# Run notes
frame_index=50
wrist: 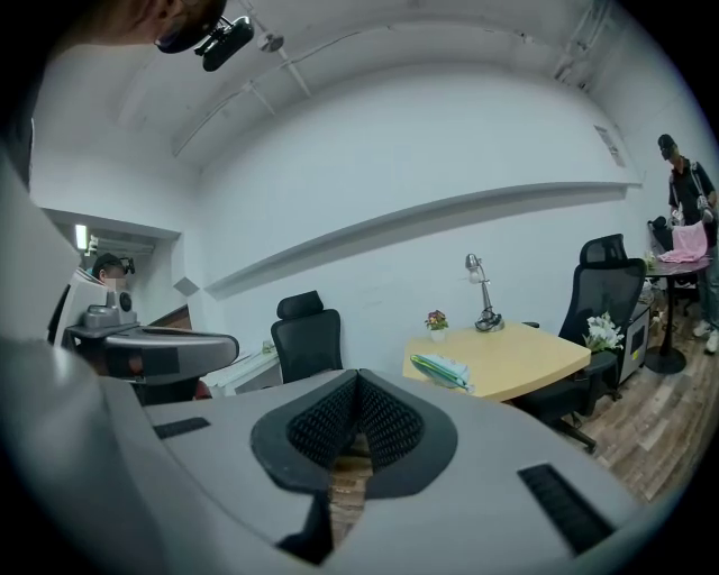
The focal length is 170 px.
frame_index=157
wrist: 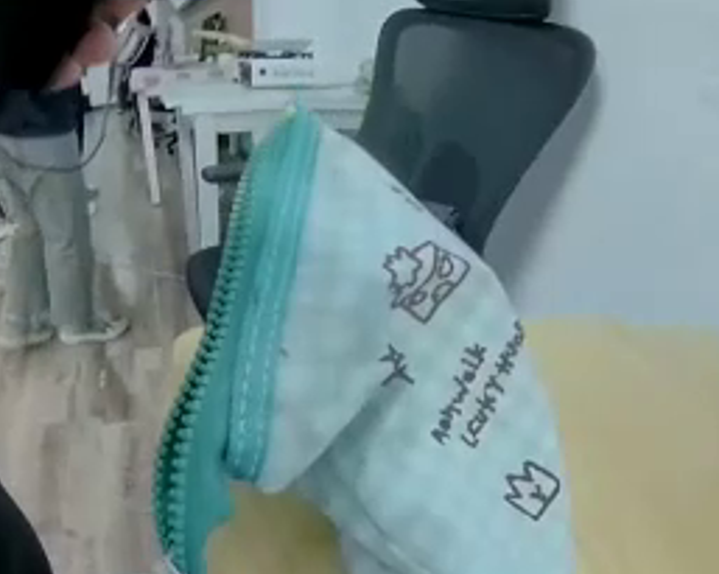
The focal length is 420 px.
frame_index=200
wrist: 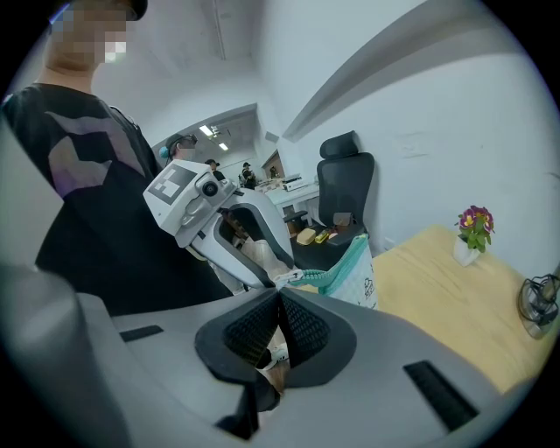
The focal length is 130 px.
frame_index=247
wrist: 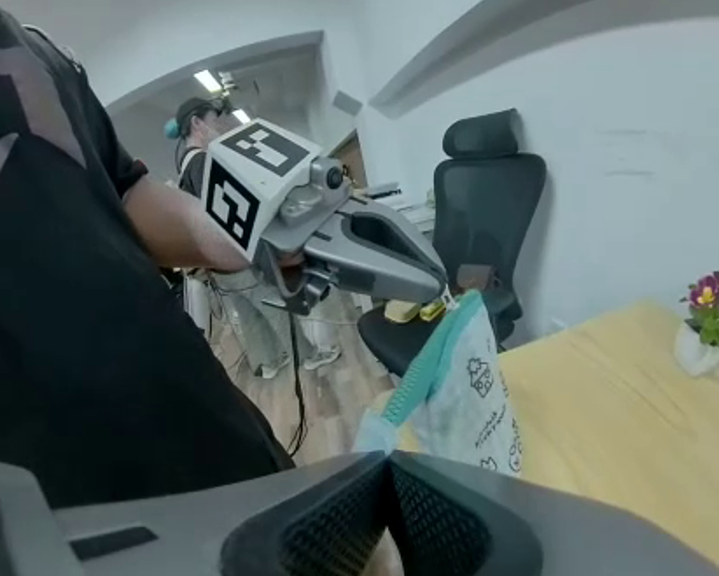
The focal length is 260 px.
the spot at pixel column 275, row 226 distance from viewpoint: 0.188 m
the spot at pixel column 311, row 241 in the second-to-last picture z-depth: 1.046 m
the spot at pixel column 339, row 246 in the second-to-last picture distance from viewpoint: 0.605 m
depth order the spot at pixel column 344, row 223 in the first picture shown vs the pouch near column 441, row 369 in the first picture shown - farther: The spot at pixel column 344, row 223 in the first picture shown
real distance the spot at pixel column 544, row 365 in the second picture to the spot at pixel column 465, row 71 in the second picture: 0.791 m
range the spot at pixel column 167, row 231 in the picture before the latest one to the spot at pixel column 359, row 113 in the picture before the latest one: 1.047 m
